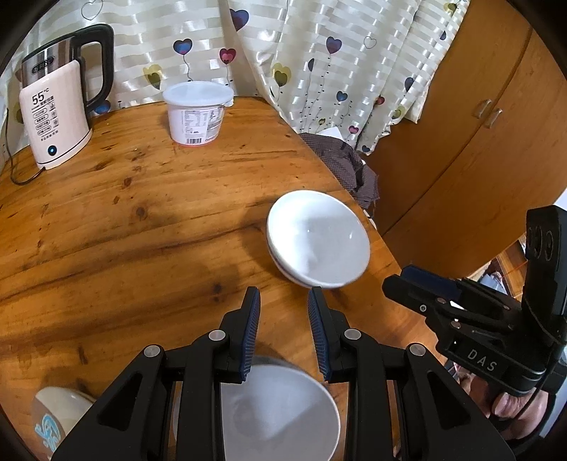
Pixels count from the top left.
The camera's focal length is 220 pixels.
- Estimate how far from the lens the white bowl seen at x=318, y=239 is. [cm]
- Roughly 25.6 centimeters.
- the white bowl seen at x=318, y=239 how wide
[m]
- Roughly 0.110 meters.
